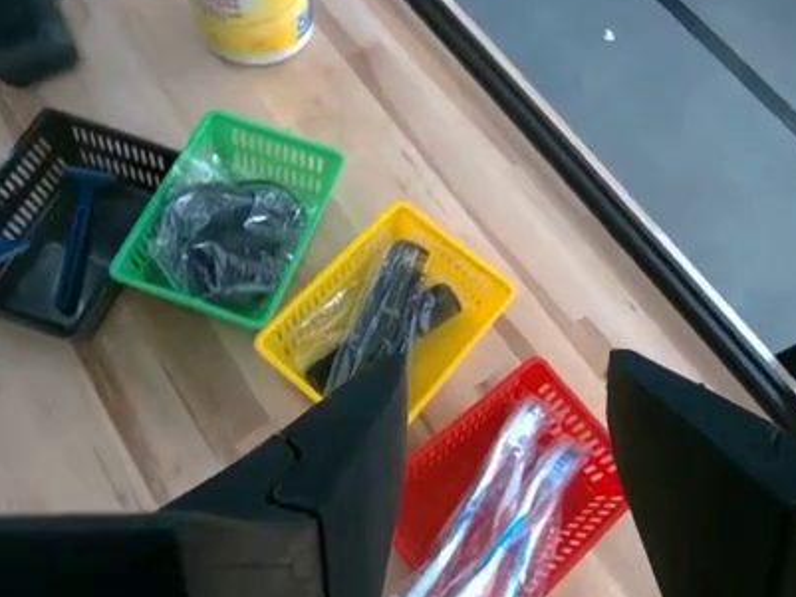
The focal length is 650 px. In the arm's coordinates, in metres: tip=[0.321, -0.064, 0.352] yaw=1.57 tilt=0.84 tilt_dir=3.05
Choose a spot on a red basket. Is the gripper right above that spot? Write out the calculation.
Red basket: pixel (445, 463)
Spot straight below the gripper: (414, 539)
Offset right in the picture ≈ 0.020 m
Offset up in the picture ≈ 0.050 m
Picture right, in the arm's axes = (cos(yaw), sin(yaw)) = (cos(1.57), sin(1.57)) = (0.001, 1.000)
Picture up, in the arm's axes = (-sin(yaw), cos(yaw)) = (-1.000, 0.001)
Move = offset right * picture right + offset up * picture up = 0.020 * (0.001, 1.000) + 0.050 * (-1.000, 0.001) = (-0.050, 0.020) m
New position = tip + move = (0.321, -0.064) + (-0.050, 0.020) = (0.271, -0.044) m
Length of the move = sqrt((-0.050)^2 + 0.020^2) = 0.054 m
Lined up (within 0.02 m)? 0.054 >= 0.02, so no
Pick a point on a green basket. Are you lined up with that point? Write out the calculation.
Green basket: pixel (268, 153)
Spot straight below the gripper: (414, 539)
Offset right in the picture ≈ -0.125 m
Offset up in the picture ≈ 0.277 m
Picture right, in the arm's axes = (cos(yaw), sin(yaw)) = (cos(1.57), sin(1.57)) = (0.001, 1.000)
Picture up, in the arm's axes = (-sin(yaw), cos(yaw)) = (-1.000, 0.001)
Move = offset right * picture right + offset up * picture up = -0.125 * (0.001, 1.000) + 0.277 * (-1.000, 0.001) = (-0.277, -0.125) m
New position = tip + move = (0.321, -0.064) + (-0.277, -0.125) = (0.044, -0.189) m
Length of the move = sqrt((-0.277)^2 + (-0.125)^2) = 0.304 m
Lined up (within 0.02 m)? 0.304 >= 0.02, so no
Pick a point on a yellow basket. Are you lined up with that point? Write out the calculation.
Yellow basket: pixel (457, 270)
Spot straight below the gripper: (414, 539)
Offset right in the picture ≈ 0.025 m
Offset up in the picture ≈ 0.185 m
Picture right, in the arm's axes = (cos(yaw), sin(yaw)) = (cos(1.57), sin(1.57)) = (0.001, 1.000)
Picture up, in the arm's axes = (-sin(yaw), cos(yaw)) = (-1.000, 0.001)
Move = offset right * picture right + offset up * picture up = 0.025 * (0.001, 1.000) + 0.185 * (-1.000, 0.001) = (-0.185, 0.025) m
New position = tip + move = (0.321, -0.064) + (-0.185, 0.025) = (0.136, -0.039) m
Length of the move = sqrt((-0.185)^2 + 0.025^2) = 0.187 m
Lined up (within 0.02 m)? 0.187 >= 0.02, so no
